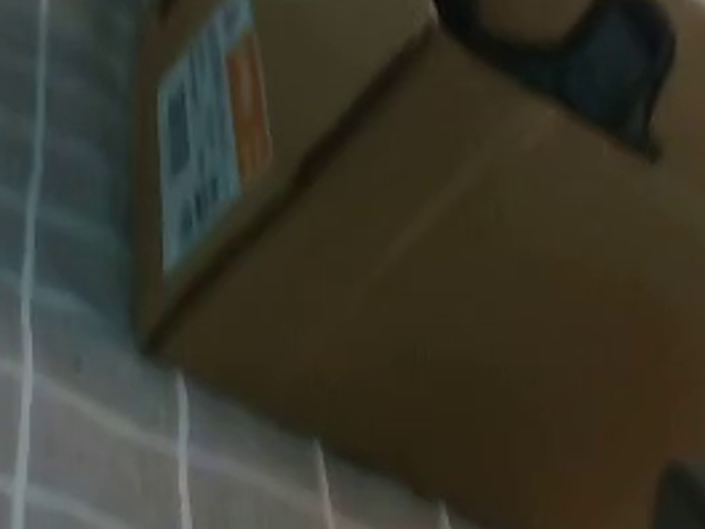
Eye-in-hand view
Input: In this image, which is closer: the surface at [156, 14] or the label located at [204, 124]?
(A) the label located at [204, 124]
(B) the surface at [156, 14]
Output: (A) the label located at [204, 124]
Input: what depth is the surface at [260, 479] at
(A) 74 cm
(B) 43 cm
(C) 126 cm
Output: (B) 43 cm
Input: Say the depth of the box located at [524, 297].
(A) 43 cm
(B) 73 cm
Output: (A) 43 cm
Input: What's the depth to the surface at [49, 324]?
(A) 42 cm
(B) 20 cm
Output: (A) 42 cm
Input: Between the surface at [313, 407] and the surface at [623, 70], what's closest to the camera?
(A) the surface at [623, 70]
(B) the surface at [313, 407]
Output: (B) the surface at [313, 407]
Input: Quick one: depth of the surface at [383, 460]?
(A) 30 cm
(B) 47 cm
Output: (B) 47 cm
